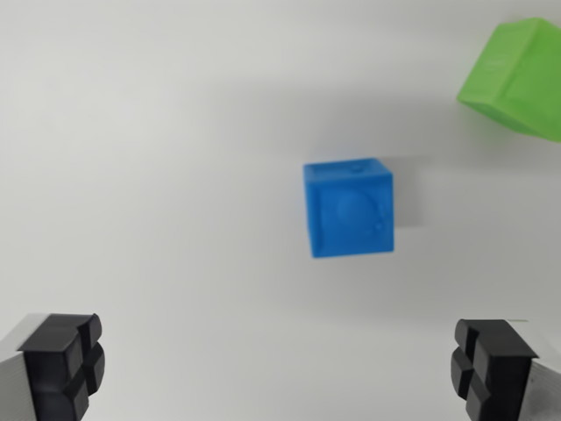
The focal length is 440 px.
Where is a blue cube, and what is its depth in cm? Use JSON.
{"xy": [349, 193], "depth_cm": 28.4}
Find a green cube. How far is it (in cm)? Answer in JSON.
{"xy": [513, 83], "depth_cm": 26.1}
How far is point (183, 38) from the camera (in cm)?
30.1
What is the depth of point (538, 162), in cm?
32.8
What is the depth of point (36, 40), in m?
0.30
